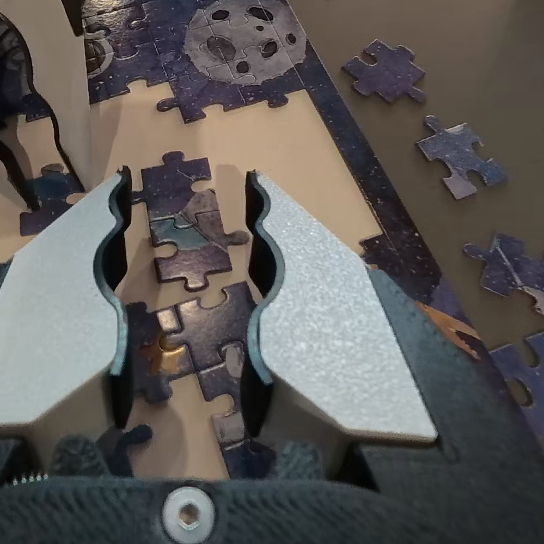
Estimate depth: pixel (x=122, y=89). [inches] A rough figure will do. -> Around 8 in.
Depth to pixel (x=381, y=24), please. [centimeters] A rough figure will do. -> Around 23 cm.
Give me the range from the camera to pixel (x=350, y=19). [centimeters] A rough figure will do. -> Around 23 cm.
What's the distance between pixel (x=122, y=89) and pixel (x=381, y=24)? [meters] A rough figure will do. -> Around 0.14 m.
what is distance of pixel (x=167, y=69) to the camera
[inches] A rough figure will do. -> Around 8 in.
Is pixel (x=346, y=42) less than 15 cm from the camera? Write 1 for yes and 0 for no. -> 0
